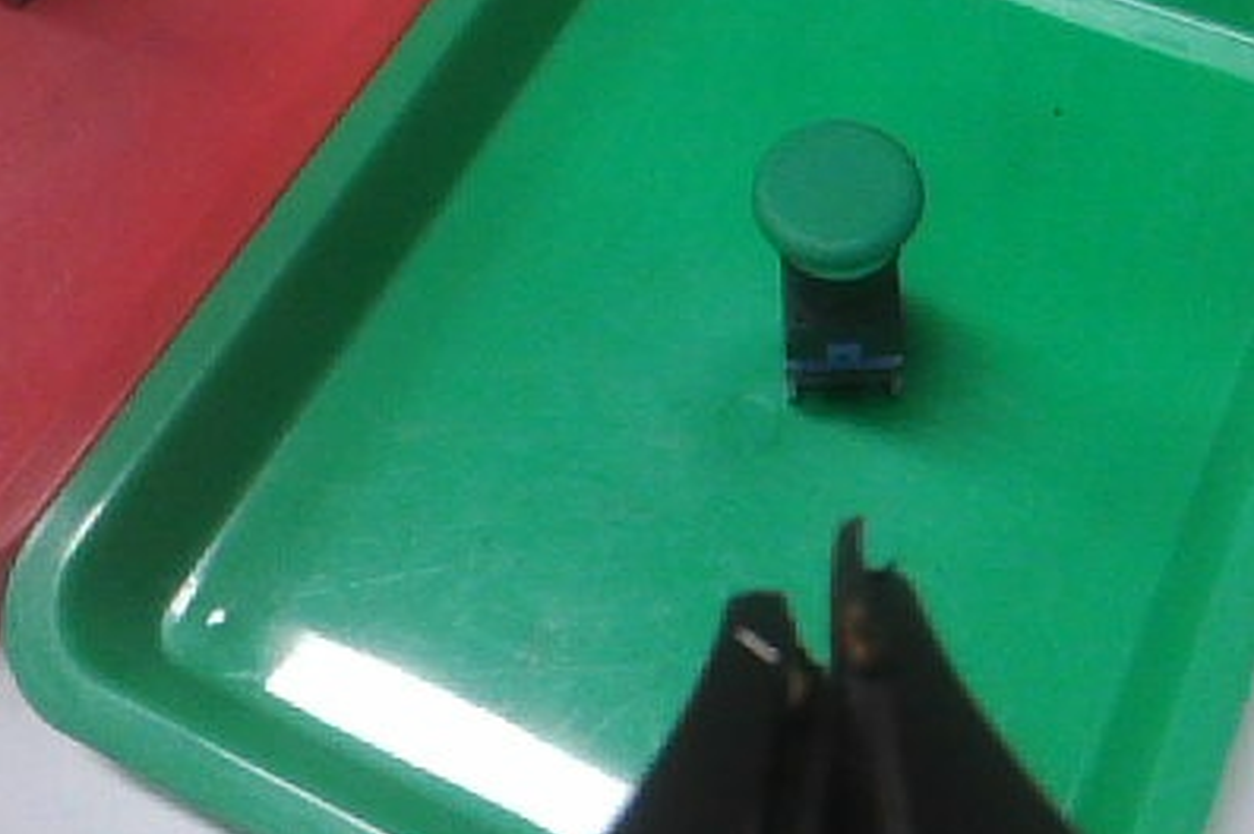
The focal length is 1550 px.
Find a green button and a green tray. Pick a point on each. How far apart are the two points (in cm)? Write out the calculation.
Green button: pixel (838, 184), depth: about 33.7 cm
Green tray: pixel (396, 557), depth: about 37.6 cm
Offset in the image plane: about 13.7 cm
Depth offset = 37.6 - 33.7 = 3.9 cm
Total distance = sqrt(offset in the image plane^2 + depth offset^2) = sqrt(13.7^2 + 3.9^2) = 14.2 cm
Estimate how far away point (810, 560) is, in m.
0.374
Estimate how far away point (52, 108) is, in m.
0.446
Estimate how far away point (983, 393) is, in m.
0.394
